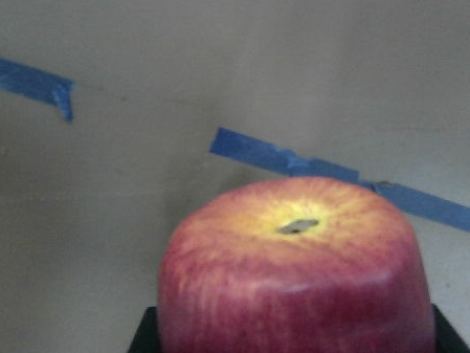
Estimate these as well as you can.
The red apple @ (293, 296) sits 2.7 centimetres from the gripper's fingertips.
